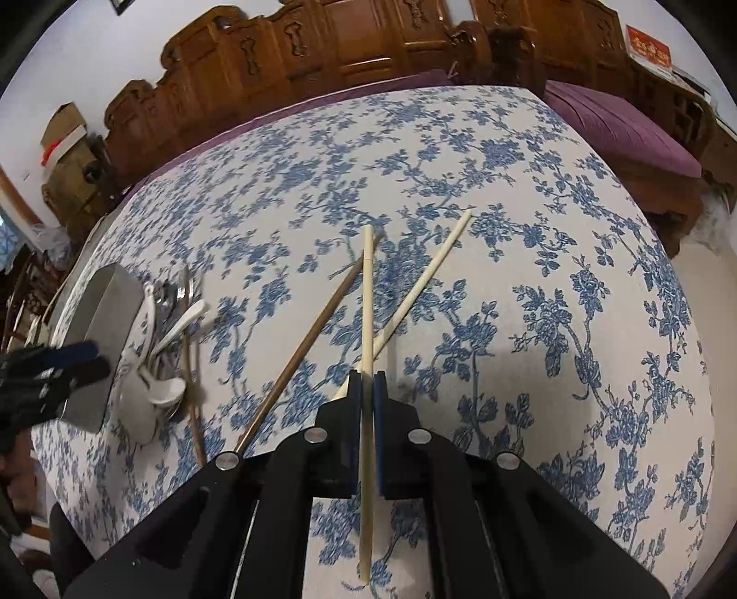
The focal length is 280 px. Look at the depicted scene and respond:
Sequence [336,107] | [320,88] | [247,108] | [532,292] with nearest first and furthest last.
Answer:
[532,292] → [336,107] → [320,88] → [247,108]

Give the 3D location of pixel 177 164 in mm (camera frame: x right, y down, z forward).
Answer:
(-920, -714, 1016)

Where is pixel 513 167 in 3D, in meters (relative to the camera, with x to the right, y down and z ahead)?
(0.143, -0.139, 0.224)

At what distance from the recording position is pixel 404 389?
0.151 metres

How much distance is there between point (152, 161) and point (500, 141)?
1.847 meters

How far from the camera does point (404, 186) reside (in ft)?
0.788

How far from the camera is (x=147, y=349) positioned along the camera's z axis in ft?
0.718

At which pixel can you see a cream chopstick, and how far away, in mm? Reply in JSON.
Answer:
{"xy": [367, 300], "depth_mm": 168}

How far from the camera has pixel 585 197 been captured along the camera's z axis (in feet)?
0.609

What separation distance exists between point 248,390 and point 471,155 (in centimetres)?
29.5

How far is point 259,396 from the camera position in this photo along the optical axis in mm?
170

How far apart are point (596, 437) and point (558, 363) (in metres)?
0.050

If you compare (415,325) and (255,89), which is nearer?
(415,325)

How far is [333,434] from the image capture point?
0.081 metres

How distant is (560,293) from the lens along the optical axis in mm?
153

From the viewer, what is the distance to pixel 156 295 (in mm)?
244

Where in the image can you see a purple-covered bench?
[621,134]

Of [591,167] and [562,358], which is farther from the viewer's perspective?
[591,167]

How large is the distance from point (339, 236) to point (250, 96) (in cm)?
121.9

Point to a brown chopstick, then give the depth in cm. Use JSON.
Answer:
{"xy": [313, 336], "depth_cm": 18.1}
